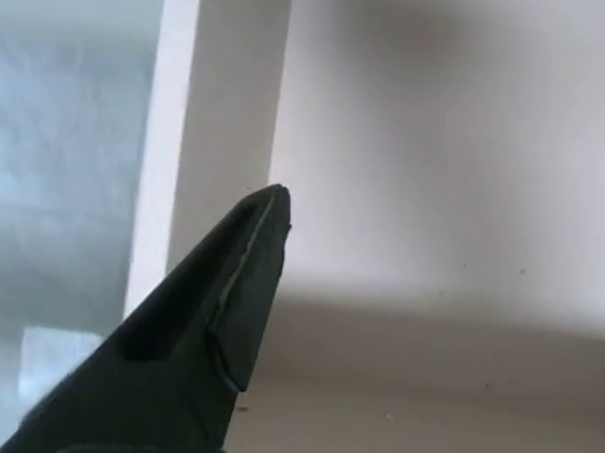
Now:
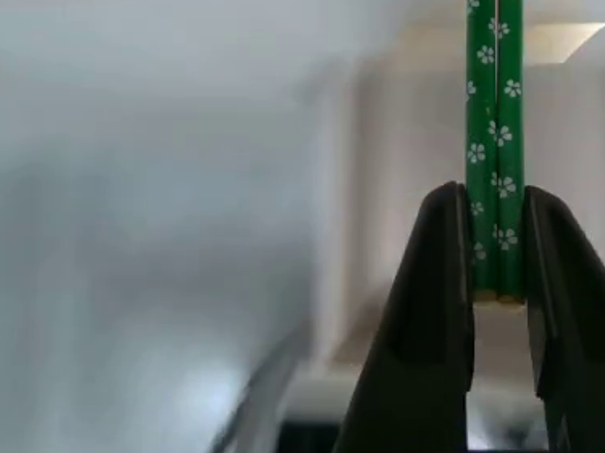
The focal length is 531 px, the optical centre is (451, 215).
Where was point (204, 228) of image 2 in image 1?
[21, 156]
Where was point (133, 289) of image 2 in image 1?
out of view
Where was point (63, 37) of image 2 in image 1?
out of view
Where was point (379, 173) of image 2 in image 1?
[285, 94]
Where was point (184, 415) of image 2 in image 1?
out of view
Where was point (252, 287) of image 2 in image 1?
[89, 250]
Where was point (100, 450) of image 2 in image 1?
out of view
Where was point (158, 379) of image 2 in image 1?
out of view
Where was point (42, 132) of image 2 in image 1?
out of view
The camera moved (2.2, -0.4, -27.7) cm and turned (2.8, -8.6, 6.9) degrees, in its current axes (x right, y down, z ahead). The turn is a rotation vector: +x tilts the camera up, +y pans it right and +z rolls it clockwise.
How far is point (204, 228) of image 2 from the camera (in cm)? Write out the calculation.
Same point in image 1: (21, 156)
Lens distortion: small
Corrected for the turn = (21, 156) rotated by (-2.8, 8.6, -6.9) degrees = (138, 229)
Parallax in x = 138 - 204 = -66 px
Pixels from centre = 138 - 451 = -313 px
Depth = (focal length · move right - pixels from centre · move ahead) / parallax = (531 · 2.2 - (-313) · (-27.7)) / (-66) = (1168.2 - 8670.1) / (-66) = -7501.9 / (-66) = 113.7 cm
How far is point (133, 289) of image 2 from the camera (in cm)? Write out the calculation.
Same point in image 1: out of view, so can't triangulate
Depth ≈ 116.7 cm
